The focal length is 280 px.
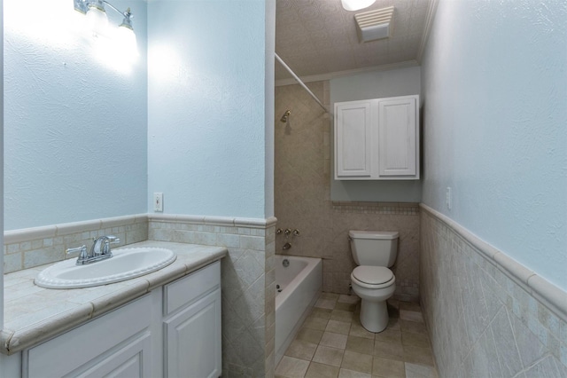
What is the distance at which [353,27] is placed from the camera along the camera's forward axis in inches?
86.8

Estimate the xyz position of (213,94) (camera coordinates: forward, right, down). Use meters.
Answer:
(1.63, -0.41, -0.55)

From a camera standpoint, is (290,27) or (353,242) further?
(353,242)

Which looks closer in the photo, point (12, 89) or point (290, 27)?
point (12, 89)

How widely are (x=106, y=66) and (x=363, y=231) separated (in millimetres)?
2509

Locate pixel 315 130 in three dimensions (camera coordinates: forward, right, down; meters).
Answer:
(3.13, 0.36, -0.65)

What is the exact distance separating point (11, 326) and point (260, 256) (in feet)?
3.22

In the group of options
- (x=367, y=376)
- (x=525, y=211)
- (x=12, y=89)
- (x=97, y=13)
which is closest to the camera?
(x=525, y=211)

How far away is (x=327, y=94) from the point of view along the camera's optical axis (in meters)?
3.10

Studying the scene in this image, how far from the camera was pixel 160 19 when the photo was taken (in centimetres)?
176

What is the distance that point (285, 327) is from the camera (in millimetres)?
2025

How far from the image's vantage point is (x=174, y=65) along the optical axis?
1718mm

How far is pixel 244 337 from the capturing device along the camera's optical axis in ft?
5.13

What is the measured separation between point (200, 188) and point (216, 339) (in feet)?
2.76

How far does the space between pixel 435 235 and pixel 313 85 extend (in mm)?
2090

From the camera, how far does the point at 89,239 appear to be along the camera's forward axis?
4.73 ft

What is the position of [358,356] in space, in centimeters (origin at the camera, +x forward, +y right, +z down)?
(197, 52, 117)

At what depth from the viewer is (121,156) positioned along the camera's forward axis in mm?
1629

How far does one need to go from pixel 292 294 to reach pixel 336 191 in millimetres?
1293

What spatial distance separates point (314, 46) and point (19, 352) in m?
2.62

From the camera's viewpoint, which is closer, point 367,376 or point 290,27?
point 367,376

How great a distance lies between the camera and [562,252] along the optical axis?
1.77 ft

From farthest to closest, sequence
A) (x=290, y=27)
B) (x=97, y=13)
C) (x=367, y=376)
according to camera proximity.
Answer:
(x=290, y=27)
(x=367, y=376)
(x=97, y=13)
